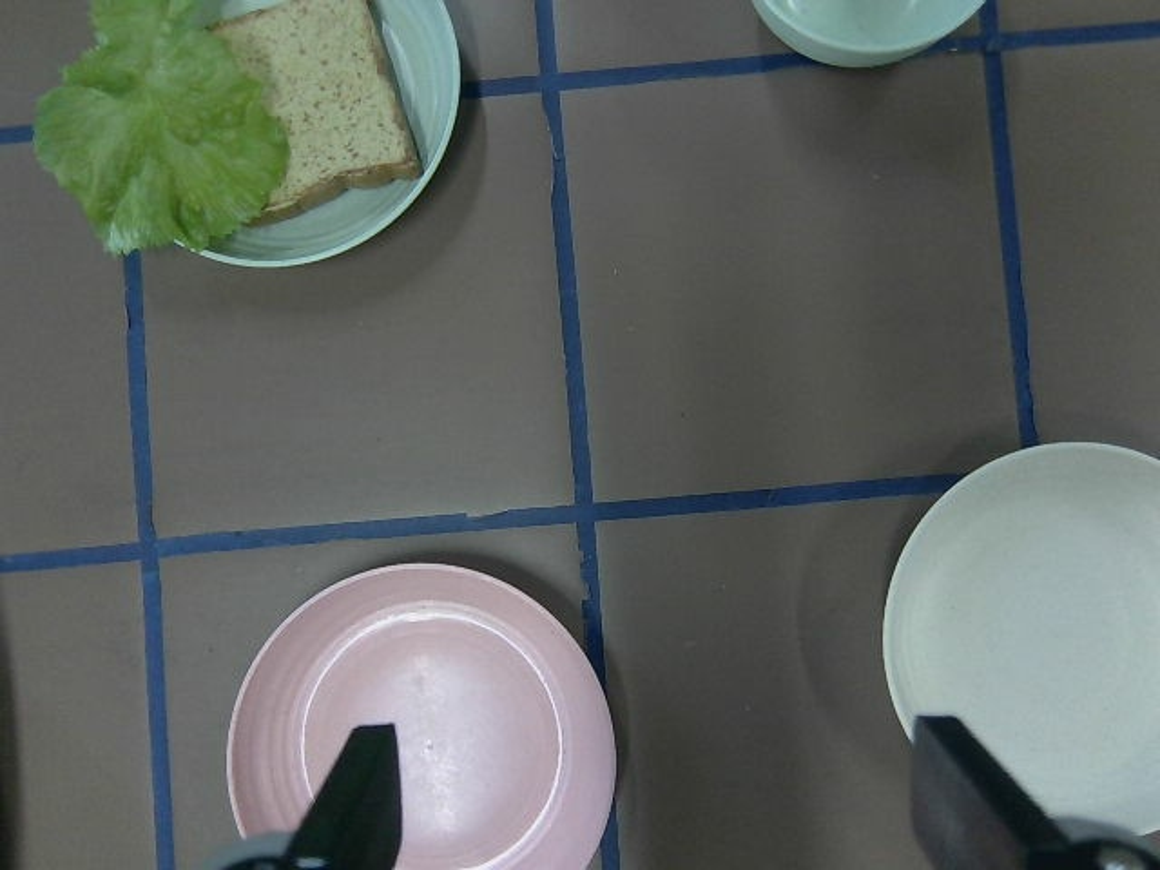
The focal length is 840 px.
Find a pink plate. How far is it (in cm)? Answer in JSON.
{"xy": [423, 716], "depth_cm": 46.0}
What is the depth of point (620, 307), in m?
0.466
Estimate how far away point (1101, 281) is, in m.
0.458
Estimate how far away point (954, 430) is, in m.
0.457
